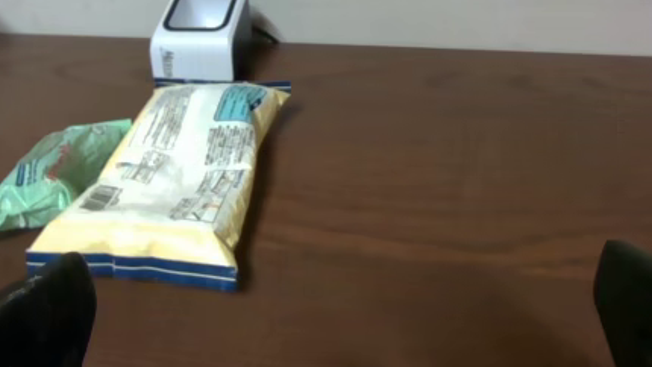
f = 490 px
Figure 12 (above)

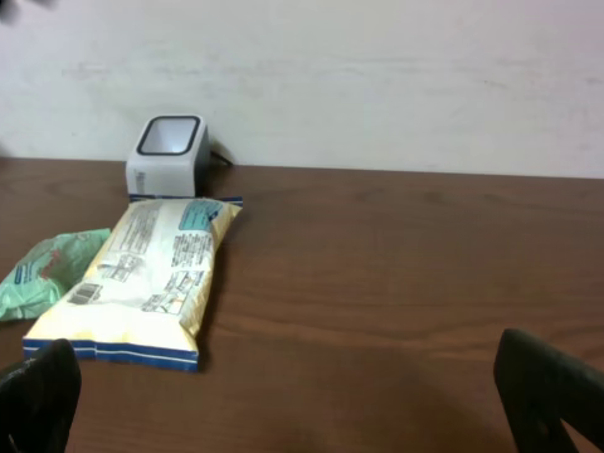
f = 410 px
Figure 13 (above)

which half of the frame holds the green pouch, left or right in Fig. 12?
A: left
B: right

A

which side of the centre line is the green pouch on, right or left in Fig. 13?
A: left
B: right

A

